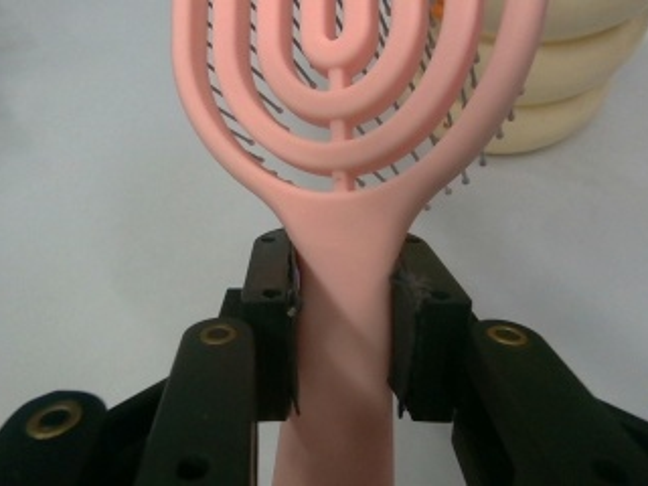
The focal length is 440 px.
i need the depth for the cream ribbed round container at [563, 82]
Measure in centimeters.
18.3 centimeters
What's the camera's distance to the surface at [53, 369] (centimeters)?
19.1 centimeters
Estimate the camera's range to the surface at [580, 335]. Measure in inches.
7.2 inches
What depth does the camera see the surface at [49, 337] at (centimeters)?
19.8 centimeters
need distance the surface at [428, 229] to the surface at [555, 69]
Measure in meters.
0.082 meters
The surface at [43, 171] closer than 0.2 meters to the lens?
no
